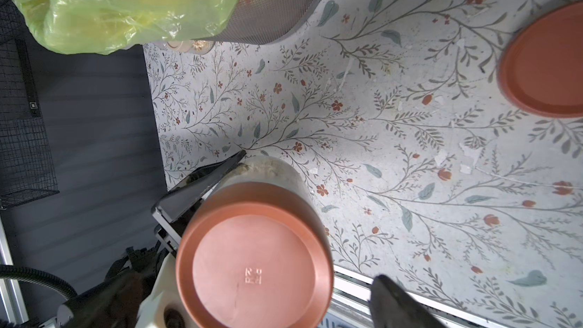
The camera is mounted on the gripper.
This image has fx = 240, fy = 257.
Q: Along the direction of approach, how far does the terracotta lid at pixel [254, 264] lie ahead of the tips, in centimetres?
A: Only counting the approach direction, the terracotta lid at pixel [254, 264] is forward of the fingertip plane by 1.8 centimetres.
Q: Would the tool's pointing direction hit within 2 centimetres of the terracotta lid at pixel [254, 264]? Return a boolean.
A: True
